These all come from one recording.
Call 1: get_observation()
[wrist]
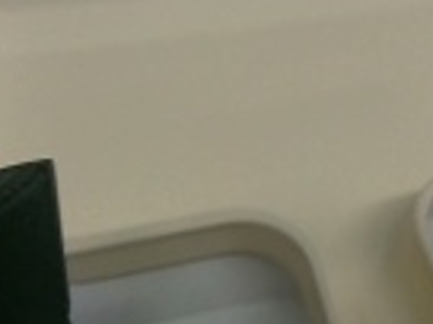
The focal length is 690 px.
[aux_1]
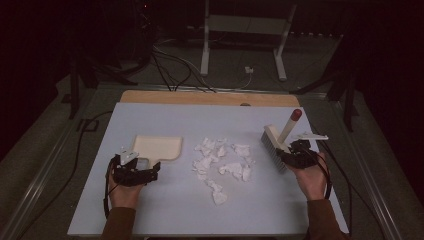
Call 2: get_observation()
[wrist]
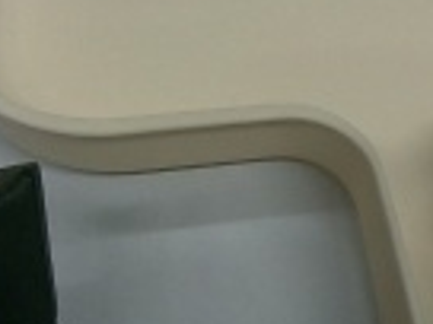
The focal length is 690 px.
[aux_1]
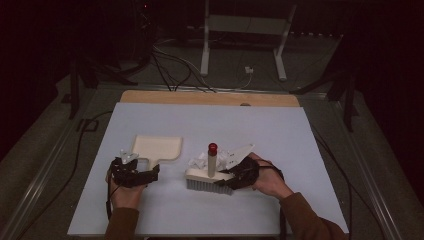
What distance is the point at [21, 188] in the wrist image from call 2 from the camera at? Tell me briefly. About 8.8 cm from the camera.
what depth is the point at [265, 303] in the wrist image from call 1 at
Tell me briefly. Close to 15.2 cm.
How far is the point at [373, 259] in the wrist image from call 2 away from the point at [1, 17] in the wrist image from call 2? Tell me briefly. About 9.7 cm, straight-line.
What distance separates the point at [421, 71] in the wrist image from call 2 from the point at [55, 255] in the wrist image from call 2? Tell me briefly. Roughly 8.6 cm.
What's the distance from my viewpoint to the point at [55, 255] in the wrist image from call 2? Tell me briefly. About 13.3 cm from the camera.
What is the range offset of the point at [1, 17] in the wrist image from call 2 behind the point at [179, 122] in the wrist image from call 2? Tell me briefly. That's about 3.2 cm.
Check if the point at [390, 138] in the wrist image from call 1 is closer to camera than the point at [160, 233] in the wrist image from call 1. no
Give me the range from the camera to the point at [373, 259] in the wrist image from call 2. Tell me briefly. The point at [373, 259] in the wrist image from call 2 sits about 12.3 cm away.
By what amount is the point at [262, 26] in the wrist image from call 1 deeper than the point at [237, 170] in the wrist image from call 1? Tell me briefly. The point at [262, 26] in the wrist image from call 1 is 2.9 cm farther back.
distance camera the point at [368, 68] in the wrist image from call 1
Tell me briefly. Estimated at 18.9 cm.
